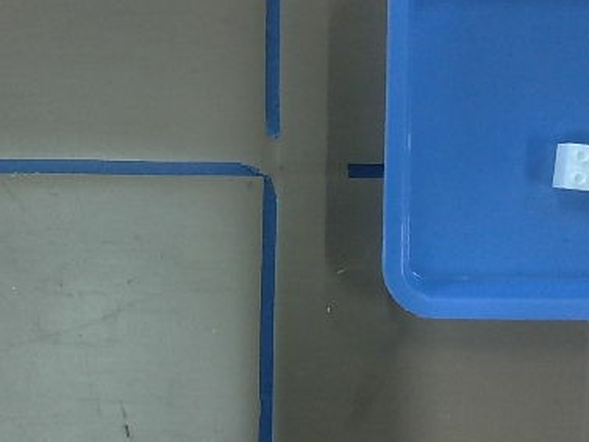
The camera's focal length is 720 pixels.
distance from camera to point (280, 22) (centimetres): 51
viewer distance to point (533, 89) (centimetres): 54
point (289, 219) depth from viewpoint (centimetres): 53
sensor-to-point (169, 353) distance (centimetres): 53
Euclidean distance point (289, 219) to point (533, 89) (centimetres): 20
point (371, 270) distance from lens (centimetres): 54
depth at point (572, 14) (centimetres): 53
